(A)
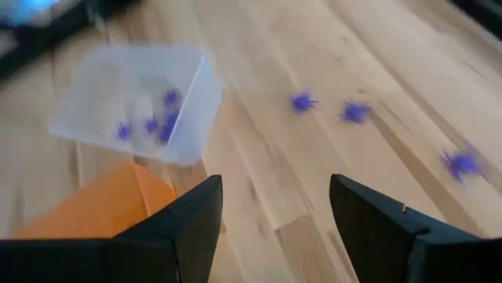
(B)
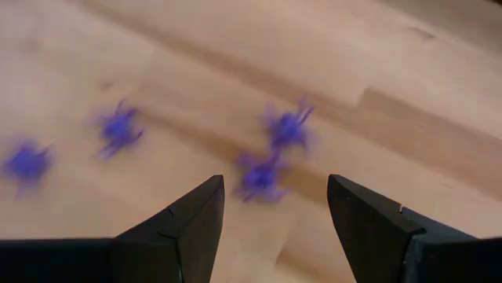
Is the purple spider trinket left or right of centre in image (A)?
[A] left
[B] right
B
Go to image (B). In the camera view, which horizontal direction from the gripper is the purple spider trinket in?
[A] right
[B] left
B
